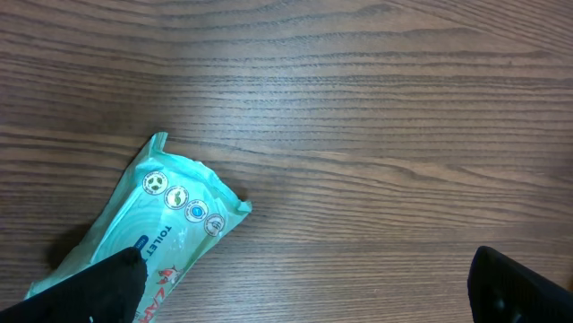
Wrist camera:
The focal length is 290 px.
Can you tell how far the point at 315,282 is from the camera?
239 millimetres

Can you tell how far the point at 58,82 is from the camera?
169 millimetres

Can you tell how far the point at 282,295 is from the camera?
232 millimetres

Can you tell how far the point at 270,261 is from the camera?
225 millimetres

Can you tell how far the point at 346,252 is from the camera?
244 millimetres

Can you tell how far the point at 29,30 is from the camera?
161 millimetres

